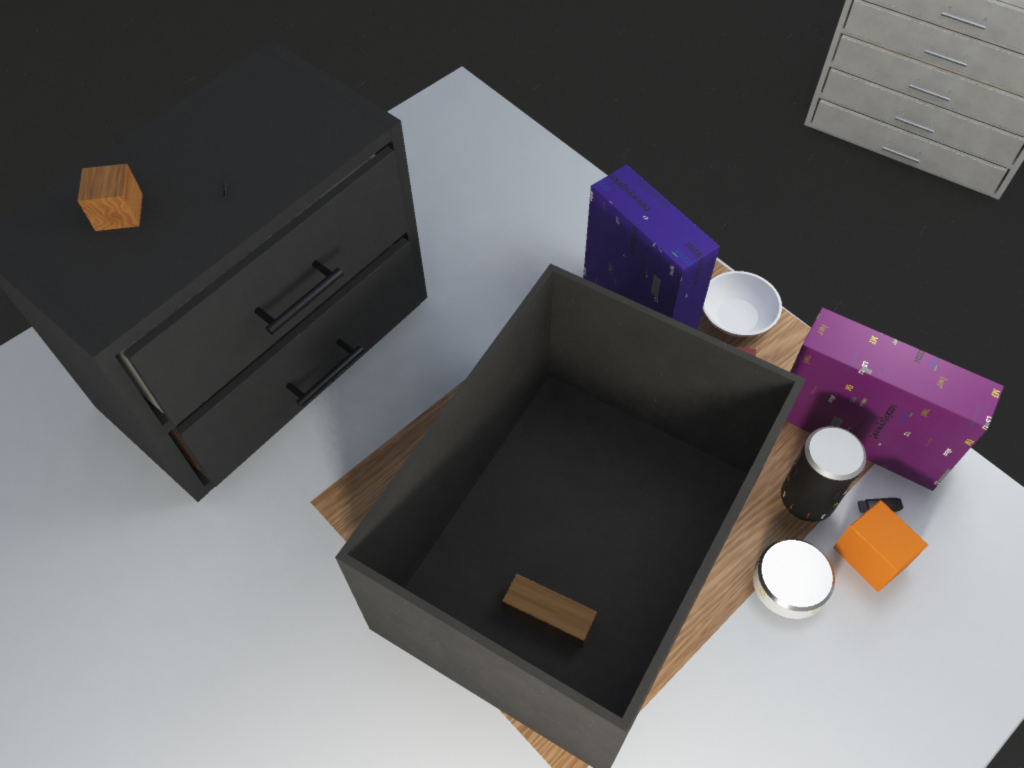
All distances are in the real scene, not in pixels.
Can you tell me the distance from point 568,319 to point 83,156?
2.146 m

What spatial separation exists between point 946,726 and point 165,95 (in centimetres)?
268.1

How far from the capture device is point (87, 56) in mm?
2911

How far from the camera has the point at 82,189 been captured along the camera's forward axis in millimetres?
903

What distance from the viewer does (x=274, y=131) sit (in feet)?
3.293

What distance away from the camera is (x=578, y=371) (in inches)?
45.63

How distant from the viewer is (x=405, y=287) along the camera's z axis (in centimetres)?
119.6

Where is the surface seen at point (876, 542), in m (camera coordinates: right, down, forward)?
(0.399, 0.173, 1.012)

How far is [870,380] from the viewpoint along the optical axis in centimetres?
102.6

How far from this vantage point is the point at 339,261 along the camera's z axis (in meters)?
1.049

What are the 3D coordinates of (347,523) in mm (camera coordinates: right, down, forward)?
(-196, 167, 1105)

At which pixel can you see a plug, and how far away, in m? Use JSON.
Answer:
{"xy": [889, 501], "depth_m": 1.100}

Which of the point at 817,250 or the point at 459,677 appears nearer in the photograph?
the point at 459,677

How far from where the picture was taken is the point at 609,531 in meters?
1.092

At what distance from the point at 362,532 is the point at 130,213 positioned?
0.394m

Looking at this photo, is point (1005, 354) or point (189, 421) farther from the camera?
point (1005, 354)

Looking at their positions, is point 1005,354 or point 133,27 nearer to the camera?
point 1005,354

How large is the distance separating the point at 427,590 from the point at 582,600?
0.580 feet
